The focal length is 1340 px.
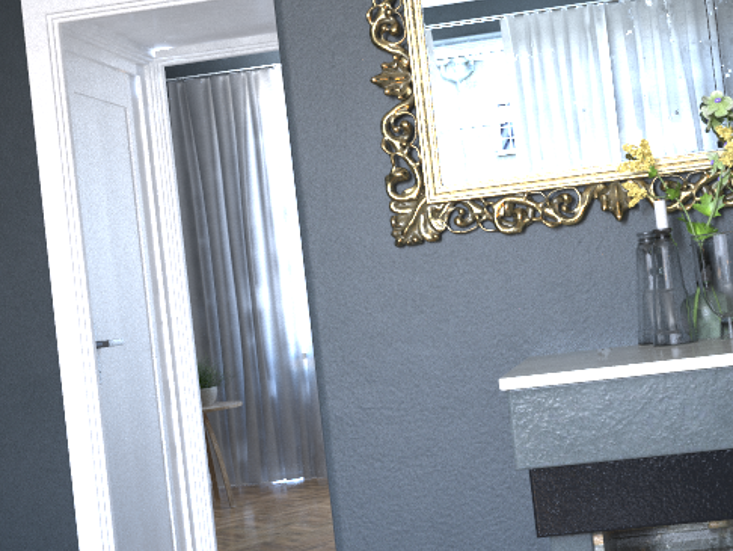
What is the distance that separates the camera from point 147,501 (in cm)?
501

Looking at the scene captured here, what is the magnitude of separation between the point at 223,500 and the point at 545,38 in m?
5.99

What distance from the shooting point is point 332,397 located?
3.16 meters

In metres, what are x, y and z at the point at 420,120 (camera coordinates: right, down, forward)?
(0.12, -0.36, 3.07)

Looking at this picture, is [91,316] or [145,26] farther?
[145,26]

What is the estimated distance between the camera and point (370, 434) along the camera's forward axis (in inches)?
123

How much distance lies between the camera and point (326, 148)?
3.15m

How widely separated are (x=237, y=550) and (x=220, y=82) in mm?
3676

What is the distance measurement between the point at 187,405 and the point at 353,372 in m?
2.37

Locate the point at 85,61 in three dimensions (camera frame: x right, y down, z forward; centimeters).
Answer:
(-101, -77, 489)

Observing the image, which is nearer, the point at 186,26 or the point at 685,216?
the point at 685,216

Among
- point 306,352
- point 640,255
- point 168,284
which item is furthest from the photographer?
point 306,352

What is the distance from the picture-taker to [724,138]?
2893 millimetres

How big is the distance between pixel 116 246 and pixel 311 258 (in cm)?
200

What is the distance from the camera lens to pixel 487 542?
3.08m

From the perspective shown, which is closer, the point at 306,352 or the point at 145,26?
the point at 145,26

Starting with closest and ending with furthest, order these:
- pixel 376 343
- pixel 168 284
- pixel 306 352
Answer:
pixel 376 343
pixel 168 284
pixel 306 352

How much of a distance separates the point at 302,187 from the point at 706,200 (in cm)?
94

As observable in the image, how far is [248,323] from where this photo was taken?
916 centimetres

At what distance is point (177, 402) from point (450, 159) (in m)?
2.57

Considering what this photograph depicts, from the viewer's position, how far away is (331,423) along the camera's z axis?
316 cm

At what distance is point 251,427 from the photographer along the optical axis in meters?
9.12

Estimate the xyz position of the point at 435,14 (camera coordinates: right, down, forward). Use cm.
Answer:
(16, -60, 308)
